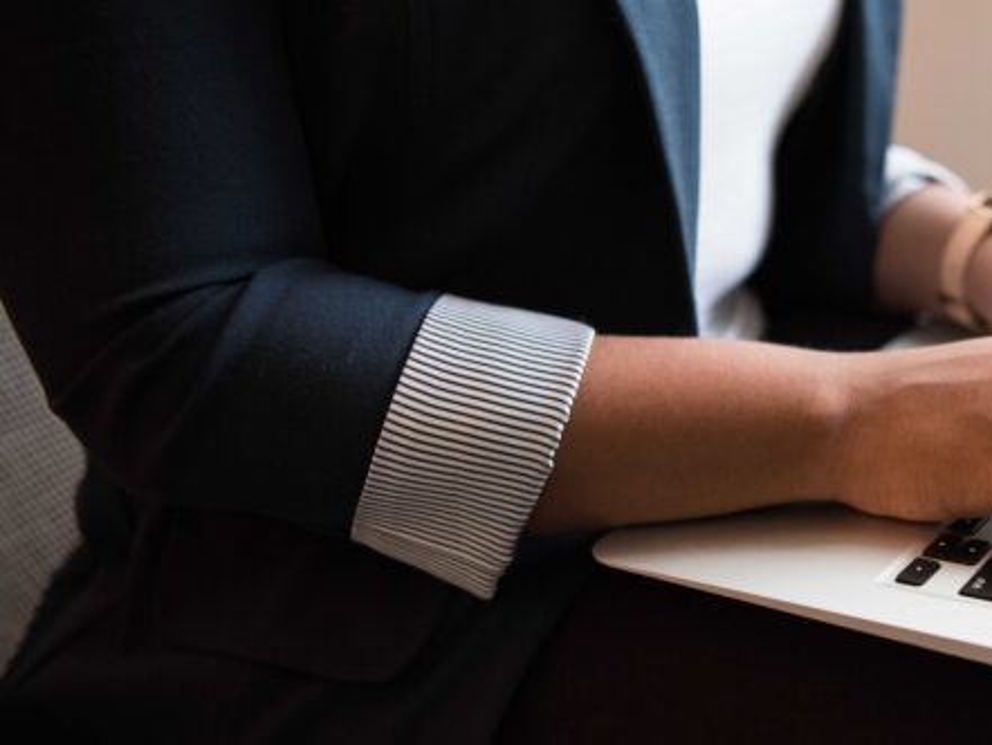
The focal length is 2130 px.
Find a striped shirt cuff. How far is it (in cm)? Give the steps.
Position in the image: (470, 438)
Endpoints: (418, 568), (524, 310)
Size in the image = sqrt((524 - 418)^2 + (568 - 310)^2) = 279 px
Real size: about 10.2 cm
Depth = focal length * real size / size in the image = 2130 * 10.2 / 279 = 77.9 cm
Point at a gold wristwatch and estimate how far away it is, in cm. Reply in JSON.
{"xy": [972, 236], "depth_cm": 107.5}
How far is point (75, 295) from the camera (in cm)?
75.5
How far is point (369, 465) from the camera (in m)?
0.771
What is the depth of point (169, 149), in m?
0.747
